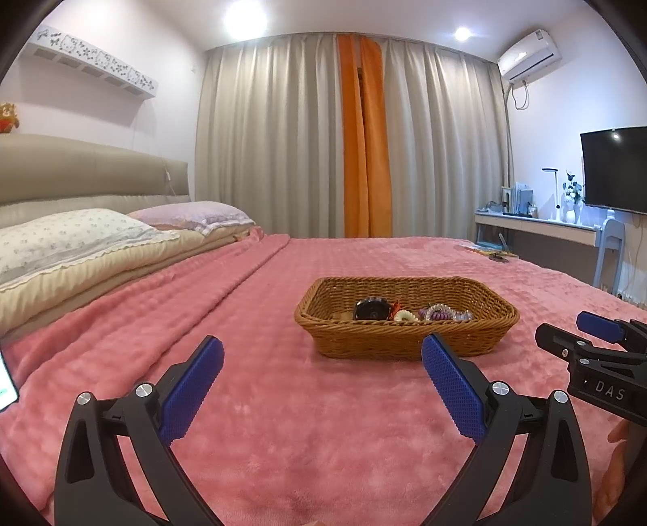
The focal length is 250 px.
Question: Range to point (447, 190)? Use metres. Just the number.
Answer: 2.00

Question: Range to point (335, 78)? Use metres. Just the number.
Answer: 1.78

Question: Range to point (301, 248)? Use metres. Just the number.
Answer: 1.18

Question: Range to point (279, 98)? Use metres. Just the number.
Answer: 1.85

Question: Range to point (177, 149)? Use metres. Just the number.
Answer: 1.67

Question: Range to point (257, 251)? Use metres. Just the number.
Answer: 1.00

